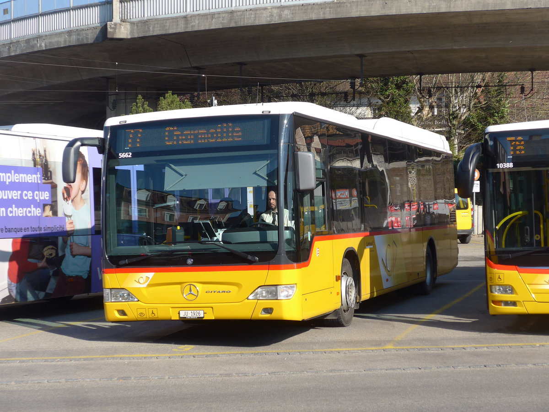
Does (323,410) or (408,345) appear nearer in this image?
(323,410)

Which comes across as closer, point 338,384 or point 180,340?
point 338,384

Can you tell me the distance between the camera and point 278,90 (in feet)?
129

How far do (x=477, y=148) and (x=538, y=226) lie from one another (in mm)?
1259

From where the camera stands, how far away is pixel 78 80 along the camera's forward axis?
2931 cm

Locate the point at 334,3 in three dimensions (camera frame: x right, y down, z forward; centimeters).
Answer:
(183, -616, 2230)

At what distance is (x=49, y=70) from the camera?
96.8 feet

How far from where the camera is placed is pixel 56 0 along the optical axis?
26531 mm

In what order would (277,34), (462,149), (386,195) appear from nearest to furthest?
(386,195)
(277,34)
(462,149)

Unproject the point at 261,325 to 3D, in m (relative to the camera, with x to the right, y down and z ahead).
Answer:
(-0.19, 1.79, 11.03)

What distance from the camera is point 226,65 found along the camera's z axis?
2662 cm

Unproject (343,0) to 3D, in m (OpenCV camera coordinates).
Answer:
(2.10, -6.23, 22.25)

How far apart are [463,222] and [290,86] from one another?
11.5 metres

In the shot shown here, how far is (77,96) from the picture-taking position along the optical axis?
109 ft

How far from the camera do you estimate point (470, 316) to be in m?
11.5

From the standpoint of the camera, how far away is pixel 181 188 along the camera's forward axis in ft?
28.2

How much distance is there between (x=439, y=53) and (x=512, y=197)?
52.9ft

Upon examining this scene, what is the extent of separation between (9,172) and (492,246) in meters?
7.40

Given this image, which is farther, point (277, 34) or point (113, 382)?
point (277, 34)

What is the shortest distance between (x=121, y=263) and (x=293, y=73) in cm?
2012

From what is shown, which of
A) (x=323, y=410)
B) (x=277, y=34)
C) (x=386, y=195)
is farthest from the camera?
(x=277, y=34)

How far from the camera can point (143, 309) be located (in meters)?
8.90

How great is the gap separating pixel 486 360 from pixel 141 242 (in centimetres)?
419
